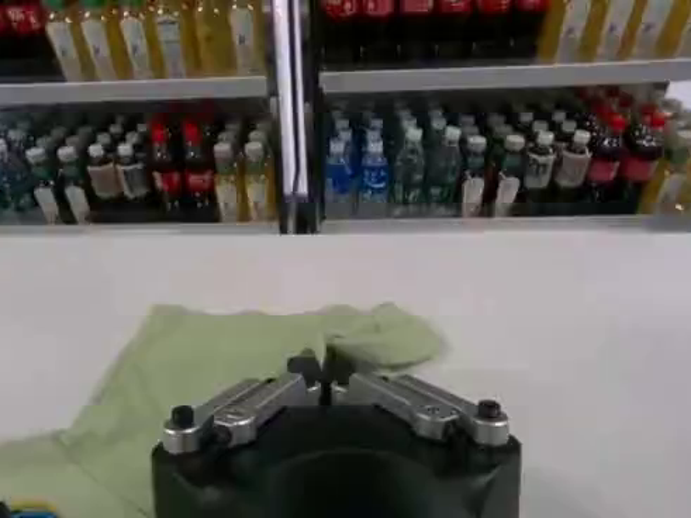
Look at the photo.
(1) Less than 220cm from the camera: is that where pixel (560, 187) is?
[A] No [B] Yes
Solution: [B]
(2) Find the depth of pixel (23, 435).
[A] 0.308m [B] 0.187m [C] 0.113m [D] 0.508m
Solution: [B]
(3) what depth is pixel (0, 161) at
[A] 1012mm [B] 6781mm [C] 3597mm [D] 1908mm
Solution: [A]
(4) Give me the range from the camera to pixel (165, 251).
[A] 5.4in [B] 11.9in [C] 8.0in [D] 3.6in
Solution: [B]
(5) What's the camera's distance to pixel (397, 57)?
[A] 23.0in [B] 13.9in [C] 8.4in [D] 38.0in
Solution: [D]
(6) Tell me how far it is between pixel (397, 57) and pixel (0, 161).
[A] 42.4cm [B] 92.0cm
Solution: [B]
